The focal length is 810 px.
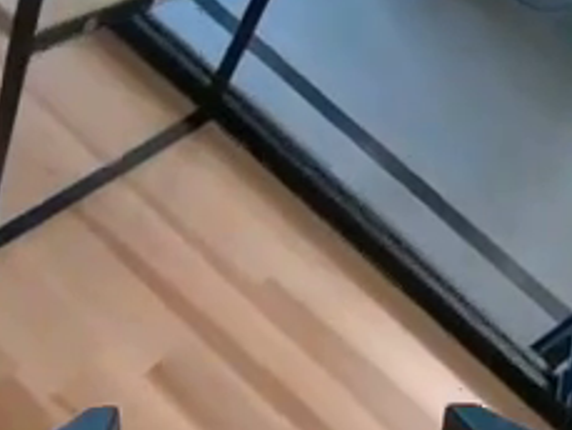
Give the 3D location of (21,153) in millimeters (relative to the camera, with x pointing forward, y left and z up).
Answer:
(466, 155, 35)

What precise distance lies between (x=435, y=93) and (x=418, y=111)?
0.434 feet

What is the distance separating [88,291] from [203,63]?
7.92 inches

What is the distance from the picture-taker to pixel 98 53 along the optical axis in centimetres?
55.2

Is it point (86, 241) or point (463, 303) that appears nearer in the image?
point (86, 241)

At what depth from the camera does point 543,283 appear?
6.940 ft

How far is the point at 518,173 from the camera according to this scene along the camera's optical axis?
2.38 meters

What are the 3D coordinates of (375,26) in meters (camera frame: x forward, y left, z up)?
(2.549, -0.264, 0.563)

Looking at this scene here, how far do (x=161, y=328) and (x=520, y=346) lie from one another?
248 millimetres

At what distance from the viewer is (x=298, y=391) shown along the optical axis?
44.9 centimetres

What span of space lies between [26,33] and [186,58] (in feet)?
0.83

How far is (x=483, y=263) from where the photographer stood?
2064 mm

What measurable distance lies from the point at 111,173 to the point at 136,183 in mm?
17

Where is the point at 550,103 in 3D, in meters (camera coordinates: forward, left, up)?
(2.730, -0.844, 0.349)

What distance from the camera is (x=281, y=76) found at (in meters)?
2.18

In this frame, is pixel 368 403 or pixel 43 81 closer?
pixel 368 403

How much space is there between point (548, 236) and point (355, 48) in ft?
2.48

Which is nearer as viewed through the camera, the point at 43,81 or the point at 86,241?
the point at 86,241

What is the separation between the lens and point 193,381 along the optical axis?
42.2 centimetres

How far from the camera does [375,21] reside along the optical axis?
2561 mm

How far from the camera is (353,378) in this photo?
0.47 meters
